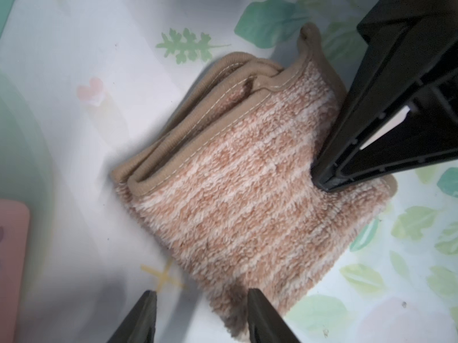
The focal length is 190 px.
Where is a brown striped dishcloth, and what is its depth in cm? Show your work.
Location: (218, 188)
Edges: (195, 86), (338, 257)
Apparent span = sqrt((338 - 195)**2 + (257 - 86)**2) = 223 px
Real span ~ 13.2 cm
Depth = focal length * real span / apparent span = 190 * 13.2 / 223 = 11.2 cm
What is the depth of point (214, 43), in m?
0.123
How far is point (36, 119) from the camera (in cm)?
11.2
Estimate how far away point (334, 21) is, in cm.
13.1
